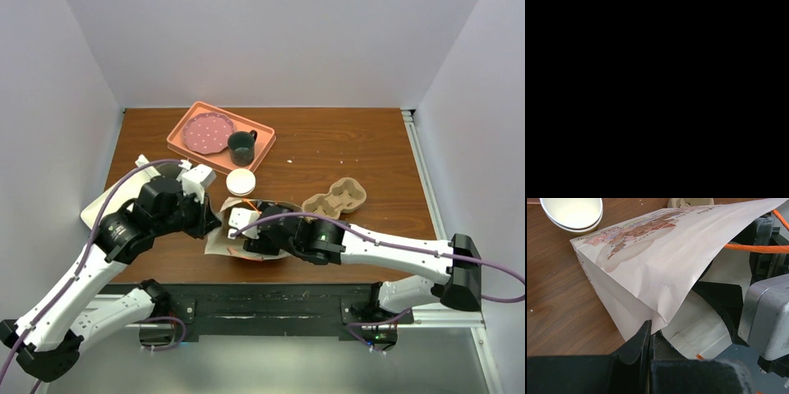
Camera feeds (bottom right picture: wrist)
**Question:** The white printed paper bag @ column 650, row 259 within 10 centimeters of the fingers' ends? (Y/N)
**Answer:** Y

